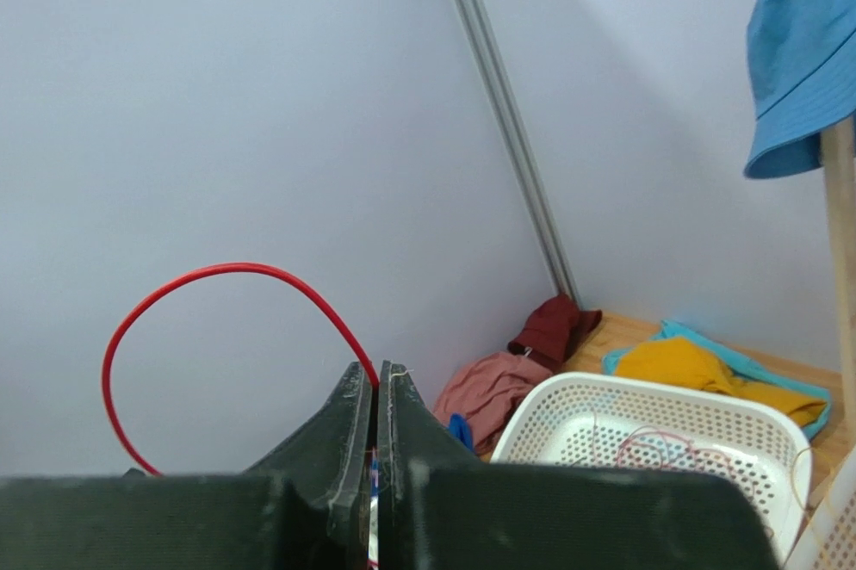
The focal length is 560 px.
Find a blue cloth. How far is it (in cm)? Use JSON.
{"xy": [746, 367], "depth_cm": 81.5}
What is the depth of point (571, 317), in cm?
104.5
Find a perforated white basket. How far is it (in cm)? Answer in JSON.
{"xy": [592, 420], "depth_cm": 84.1}
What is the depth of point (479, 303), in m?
1.077
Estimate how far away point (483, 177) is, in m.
1.014
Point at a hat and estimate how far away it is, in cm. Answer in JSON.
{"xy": [822, 41], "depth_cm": 39.5}
